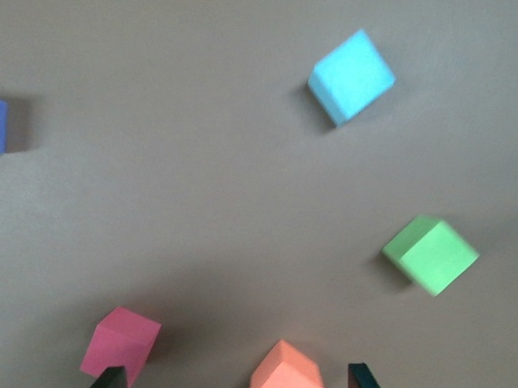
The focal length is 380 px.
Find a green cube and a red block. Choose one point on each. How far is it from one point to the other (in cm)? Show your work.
Green cube: pixel (428, 251), depth ≈ 39.3 cm
Red block: pixel (124, 336), depth ≈ 40.7 cm
Difference across the image ≈ 33.8 cm
Depth difference = 40.7 − 39.3 = 1.4 cm
Total distance = √(difference across the image² + depth difference²) = √(33.8² + 1.4²) = 33.8 cm
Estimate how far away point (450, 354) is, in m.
0.47
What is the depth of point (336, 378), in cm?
47.9
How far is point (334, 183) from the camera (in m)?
0.44
